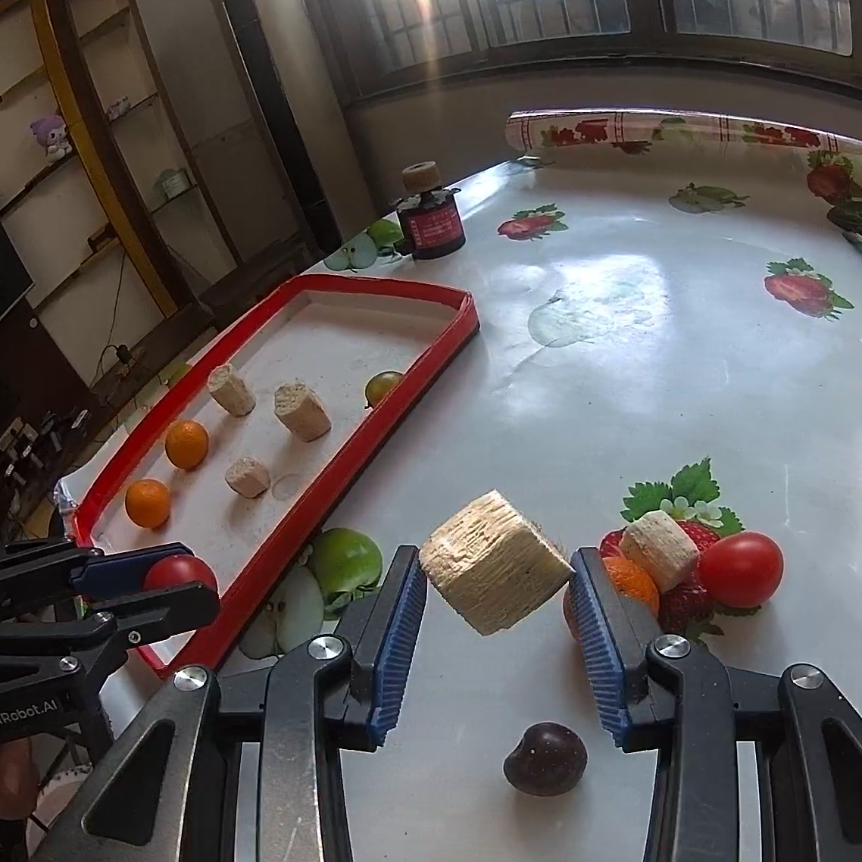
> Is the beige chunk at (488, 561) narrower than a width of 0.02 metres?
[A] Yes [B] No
B
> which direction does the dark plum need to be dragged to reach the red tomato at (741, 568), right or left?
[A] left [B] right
B
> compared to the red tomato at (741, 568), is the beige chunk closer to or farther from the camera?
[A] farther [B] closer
B
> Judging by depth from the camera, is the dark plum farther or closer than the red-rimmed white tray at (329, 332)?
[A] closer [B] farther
A
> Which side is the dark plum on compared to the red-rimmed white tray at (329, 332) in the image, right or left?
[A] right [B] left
A
